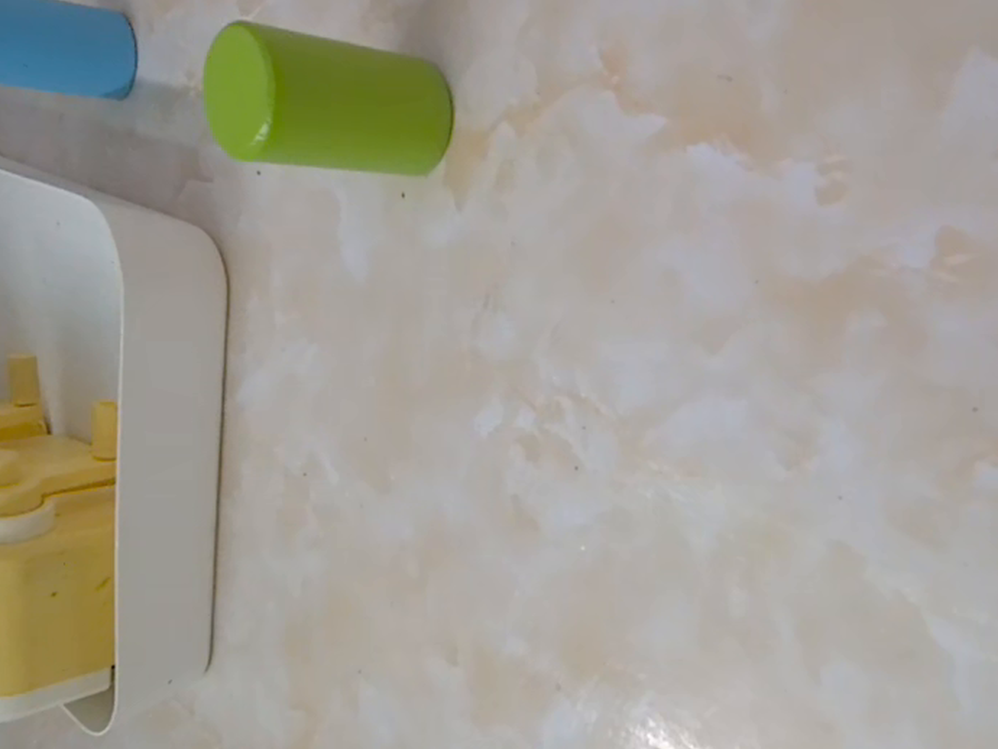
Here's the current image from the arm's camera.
The green cylinder at (305,101) length? Measure in inches. Format: JSON
Answer: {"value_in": 2.4}
What depth does the camera see the green cylinder at (305,101) at? Measure in inches. Format: JSON
Answer: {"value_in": 9.0}
So how far away from us is the small blue cylinder at (16,41) in this picture? Measure in inches. Format: JSON
Answer: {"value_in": 12.9}
